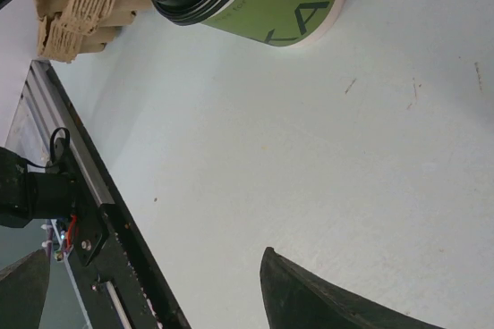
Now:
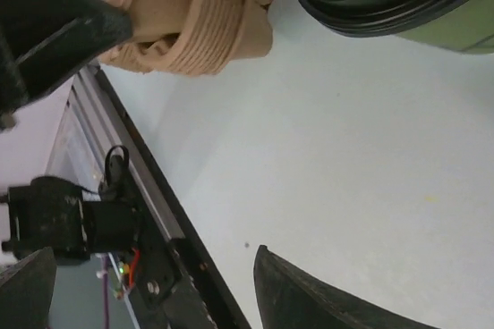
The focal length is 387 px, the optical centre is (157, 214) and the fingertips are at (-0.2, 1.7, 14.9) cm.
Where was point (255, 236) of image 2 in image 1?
[160, 191]
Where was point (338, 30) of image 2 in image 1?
[175, 21]
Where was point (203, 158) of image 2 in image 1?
[126, 135]
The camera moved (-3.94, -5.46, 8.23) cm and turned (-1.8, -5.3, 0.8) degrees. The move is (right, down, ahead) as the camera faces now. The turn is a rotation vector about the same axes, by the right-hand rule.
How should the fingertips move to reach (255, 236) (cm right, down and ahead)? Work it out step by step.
In image 1: (160, 191)
Lens distortion: small
With the camera's turn undone = (160, 191) rotated by (1.8, 5.3, -0.8) degrees = (196, 178)
Parallax in x = 196 - 255 = -59 px
Pixels from centre = 196 - 157 = 39 px
Depth = (focal length · move right - pixels from centre · move ahead) / parallax = (387 · (-3.94) - 39 · 8.23) / (-59) = (-1524.78 - 320.97) / (-59) = -1845.75 / (-59) = 31.3 cm
Right of the camera = (x - centre x) · depth / focal length = (255 - 157) · 31.3 / 387 = 7.9 cm
Down from the camera = (y - centre y) · depth / focal length = (236 - 214) · 31.3 / 387 = 1.8 cm
Offset = (right, down, depth) - fingertips = (7.9, 1.8, 31.3) - (-0.2, 1.7, 14.9) = (8.1, 0.1, 16.4) cm
If I closed now, would that point be between the fingertips? no
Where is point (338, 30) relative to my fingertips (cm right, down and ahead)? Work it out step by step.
In image 1: (175, 21)
Lens distortion: small
With the camera's turn undone = (175, 21) rotated by (1.8, 5.3, -0.8) degrees = (209, 3)
Parallax in x = 209 - 338 = -129 px
Pixels from centre = 209 - 157 = 52 px
Depth = (focal length · move right - pixels from centre · move ahead) / parallax = (387 · (-3.94) - 52 · 8.23) / (-129) = (-1524.78 - 427.96) / (-129) = -1952.74 / (-129) = 15.1 cm
Right of the camera ≈ 7.2 cm
Down from the camera ≈ -7.3 cm
Offset = (right, down, depth) - fingertips = (7.2, -7.3, 15.1) - (-0.2, 1.7, 14.9) = (7.4, -9.0, 0.2) cm
If I closed now, would that point be between the fingertips? no
